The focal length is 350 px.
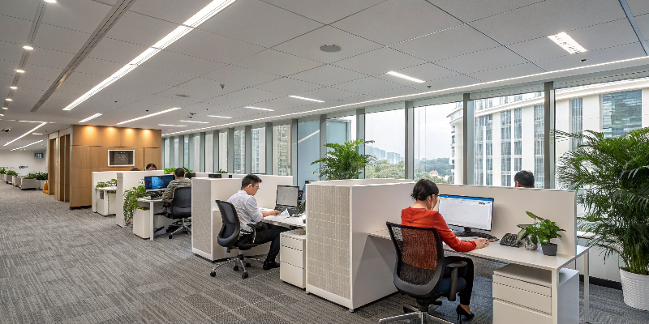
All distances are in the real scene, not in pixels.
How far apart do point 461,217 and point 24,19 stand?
4244 millimetres

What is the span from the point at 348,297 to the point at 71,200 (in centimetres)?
1026

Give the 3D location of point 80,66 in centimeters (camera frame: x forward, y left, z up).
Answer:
(447, 309, 121)

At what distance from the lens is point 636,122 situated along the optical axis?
485cm

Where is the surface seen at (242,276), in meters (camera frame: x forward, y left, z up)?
(4.10, 0.95, -1.34)

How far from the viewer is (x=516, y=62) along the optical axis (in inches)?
171

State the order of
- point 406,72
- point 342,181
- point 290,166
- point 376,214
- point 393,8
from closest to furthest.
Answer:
point 393,8 → point 376,214 → point 342,181 → point 406,72 → point 290,166

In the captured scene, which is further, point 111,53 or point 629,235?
point 111,53

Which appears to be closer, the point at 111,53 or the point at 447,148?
the point at 111,53

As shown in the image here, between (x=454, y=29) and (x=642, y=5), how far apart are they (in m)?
1.37

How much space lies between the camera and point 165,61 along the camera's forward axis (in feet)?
13.9

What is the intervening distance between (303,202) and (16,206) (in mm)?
11168

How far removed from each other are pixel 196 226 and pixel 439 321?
3.63 meters

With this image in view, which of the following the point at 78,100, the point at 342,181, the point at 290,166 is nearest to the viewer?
the point at 342,181

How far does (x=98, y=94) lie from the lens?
6234 mm

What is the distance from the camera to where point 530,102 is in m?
5.84

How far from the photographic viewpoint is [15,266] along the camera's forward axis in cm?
457

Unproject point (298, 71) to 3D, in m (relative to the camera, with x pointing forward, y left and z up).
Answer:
(4.73, 0.34, 1.21)

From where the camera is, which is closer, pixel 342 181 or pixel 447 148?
pixel 342 181

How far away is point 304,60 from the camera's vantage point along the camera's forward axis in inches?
166

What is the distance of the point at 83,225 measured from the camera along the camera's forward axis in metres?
7.59

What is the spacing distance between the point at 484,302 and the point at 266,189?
10.6 ft

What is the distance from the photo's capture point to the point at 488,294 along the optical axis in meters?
3.59
